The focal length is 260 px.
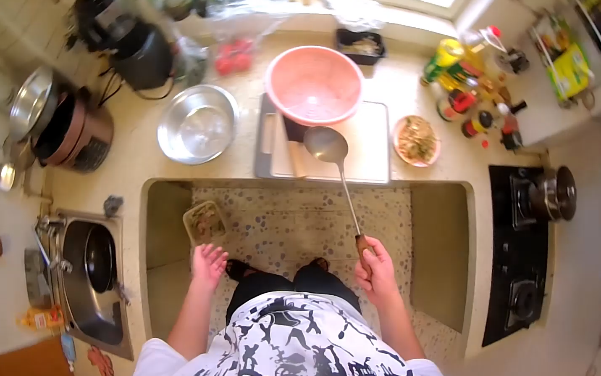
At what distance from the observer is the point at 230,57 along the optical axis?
0.819 meters

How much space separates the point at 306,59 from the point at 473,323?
1.170 meters

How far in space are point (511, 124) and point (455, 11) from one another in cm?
52.7

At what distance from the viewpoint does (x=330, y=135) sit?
0.499 metres

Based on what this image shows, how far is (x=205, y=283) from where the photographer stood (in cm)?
57.1

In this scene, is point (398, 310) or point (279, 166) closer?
point (398, 310)

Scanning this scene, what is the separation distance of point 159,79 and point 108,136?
0.962 ft

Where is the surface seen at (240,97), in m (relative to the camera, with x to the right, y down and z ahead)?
(-0.210, -0.317, 0.857)

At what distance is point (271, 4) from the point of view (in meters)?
0.723

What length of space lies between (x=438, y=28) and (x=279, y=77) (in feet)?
2.191

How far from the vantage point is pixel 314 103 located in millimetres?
839

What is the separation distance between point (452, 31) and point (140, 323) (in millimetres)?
1605

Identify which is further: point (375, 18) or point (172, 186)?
point (172, 186)

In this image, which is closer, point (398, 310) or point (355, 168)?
point (398, 310)

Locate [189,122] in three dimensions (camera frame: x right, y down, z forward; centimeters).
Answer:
(-37.5, -21.8, 80.0)

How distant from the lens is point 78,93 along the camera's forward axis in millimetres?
559

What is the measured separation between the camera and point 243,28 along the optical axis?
74.3 cm

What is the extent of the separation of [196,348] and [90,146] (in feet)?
2.366

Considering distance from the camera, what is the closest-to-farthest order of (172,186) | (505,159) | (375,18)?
(375,18)
(505,159)
(172,186)

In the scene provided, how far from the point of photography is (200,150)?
79.3 centimetres

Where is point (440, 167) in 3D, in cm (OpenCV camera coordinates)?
(50.6, -6.8, 84.1)

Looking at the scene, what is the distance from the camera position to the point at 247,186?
5.230 feet

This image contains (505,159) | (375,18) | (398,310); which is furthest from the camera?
(505,159)
